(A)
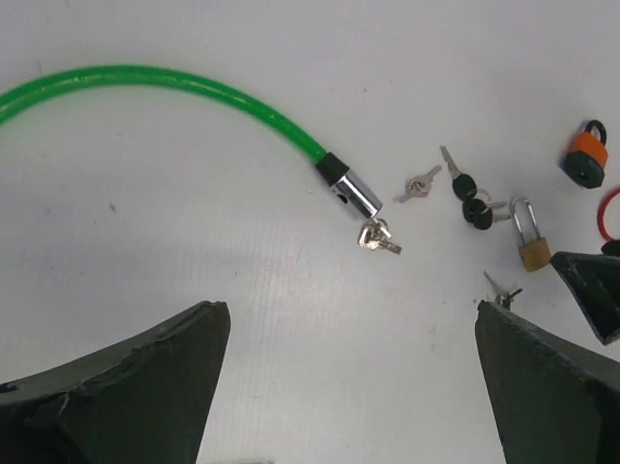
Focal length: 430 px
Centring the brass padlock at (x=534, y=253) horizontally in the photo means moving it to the left.
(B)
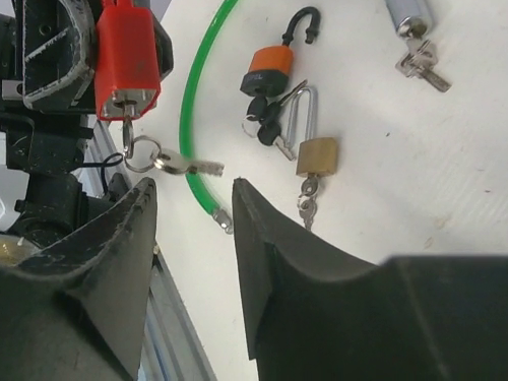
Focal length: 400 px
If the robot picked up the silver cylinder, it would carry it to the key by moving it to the left in the frame.
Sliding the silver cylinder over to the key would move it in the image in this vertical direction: down.
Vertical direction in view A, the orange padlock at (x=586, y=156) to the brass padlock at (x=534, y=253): down.
